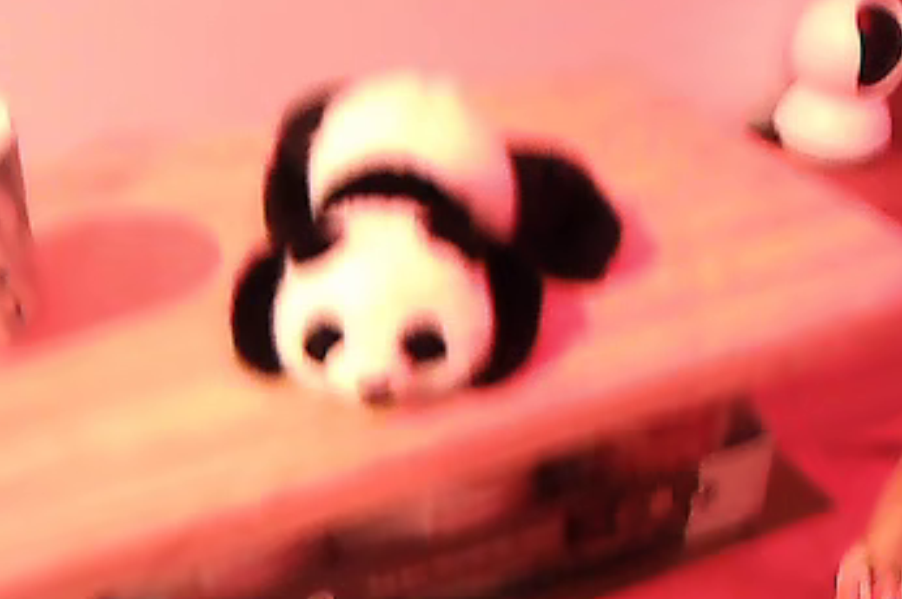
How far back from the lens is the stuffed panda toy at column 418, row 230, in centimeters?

41.2 centimeters

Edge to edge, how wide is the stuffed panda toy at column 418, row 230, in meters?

0.120 meters

